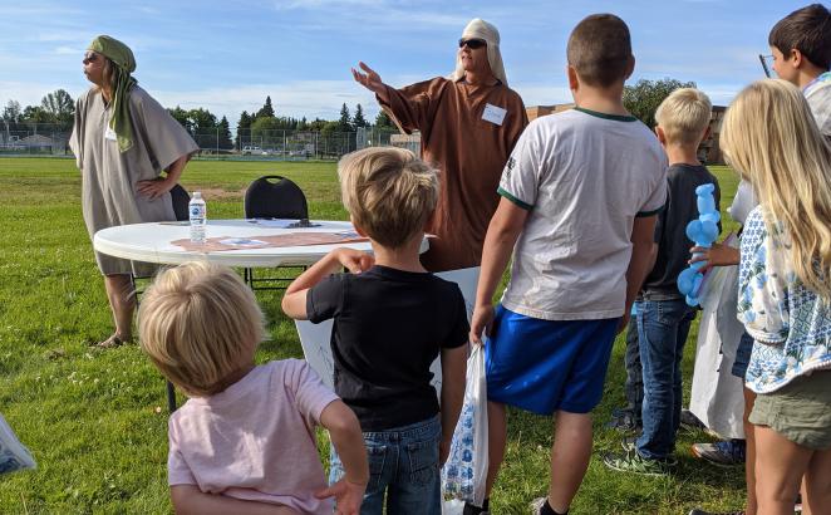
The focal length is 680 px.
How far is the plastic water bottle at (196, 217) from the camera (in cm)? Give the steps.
Edges: (197, 191), (198, 242)
Actual size ≈ 26.5 cm
Size in pixels = √((198 - 197)² + (242 - 191)²) = 51 px
Distance = focal length × actual size / size in pixels = 680 × 26.5 / 51 = 353.3 cm
